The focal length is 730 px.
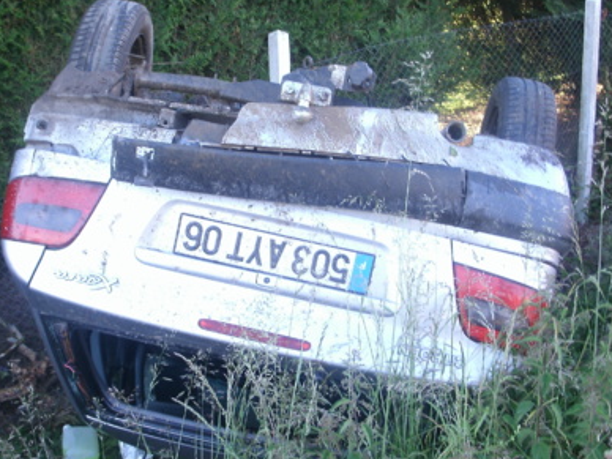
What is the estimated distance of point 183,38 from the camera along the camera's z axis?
19.4 ft

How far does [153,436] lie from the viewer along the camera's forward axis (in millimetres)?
2612

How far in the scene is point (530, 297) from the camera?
2.49 metres

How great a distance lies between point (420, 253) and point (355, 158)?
41 cm

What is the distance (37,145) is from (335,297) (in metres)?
1.28

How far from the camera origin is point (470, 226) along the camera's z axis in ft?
8.09

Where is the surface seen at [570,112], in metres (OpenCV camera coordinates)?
(2.42, -1.07, 6.75)

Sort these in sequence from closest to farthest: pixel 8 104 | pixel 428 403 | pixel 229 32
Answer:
1. pixel 428 403
2. pixel 8 104
3. pixel 229 32

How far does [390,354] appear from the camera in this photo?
245 centimetres

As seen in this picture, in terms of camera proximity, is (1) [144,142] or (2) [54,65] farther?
(2) [54,65]

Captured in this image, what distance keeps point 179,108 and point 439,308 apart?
1.37 metres

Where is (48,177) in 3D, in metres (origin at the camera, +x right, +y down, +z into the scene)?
(-0.90, -0.18, 2.51)

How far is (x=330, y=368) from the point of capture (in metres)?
2.47

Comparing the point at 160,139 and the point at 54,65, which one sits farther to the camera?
the point at 54,65

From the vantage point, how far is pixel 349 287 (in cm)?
246

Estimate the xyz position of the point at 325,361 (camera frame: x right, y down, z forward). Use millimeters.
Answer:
(65, 444, 2460)

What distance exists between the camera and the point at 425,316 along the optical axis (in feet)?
8.06

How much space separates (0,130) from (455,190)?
3885 millimetres

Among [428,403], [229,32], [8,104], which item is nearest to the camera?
[428,403]

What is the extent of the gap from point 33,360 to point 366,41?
428cm

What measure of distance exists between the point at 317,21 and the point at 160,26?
158cm

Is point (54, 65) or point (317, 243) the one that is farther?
point (54, 65)

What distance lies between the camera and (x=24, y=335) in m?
4.50
